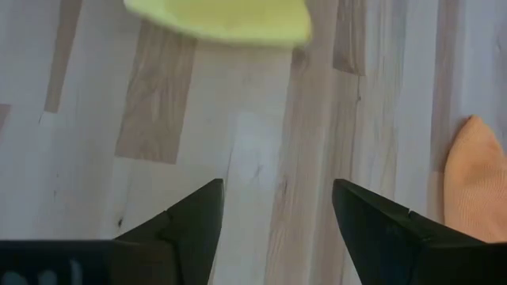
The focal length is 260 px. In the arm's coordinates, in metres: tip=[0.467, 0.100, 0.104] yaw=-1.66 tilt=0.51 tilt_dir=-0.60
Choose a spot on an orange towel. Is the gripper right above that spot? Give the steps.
Orange towel: pixel (476, 166)
Where the gripper would land: (231, 176)
Error right in the image ≈ 0.264 m
Error up in the image ≈ 0.009 m
Image right, in the arm's axes = (cos(yaw), sin(yaw)) = (cos(-1.66), sin(-1.66)) = (-0.089, -0.996)
Image up, in the arm's axes = (-sin(yaw), cos(yaw)) = (0.996, -0.089)
Move = error right · image right + error up · image up = 0.264 · (-0.089, -0.996) + 0.009 · (0.996, -0.089) = (-0.015, -0.264) m
Target = tip + move = (0.467, 0.100) + (-0.015, -0.264) = (0.452, -0.164) m
Distance to move = √((-0.015)² + (-0.264)²) = 0.264 m
Lined up (within 0.02 m)? 0.264 ≥ 0.02, so no
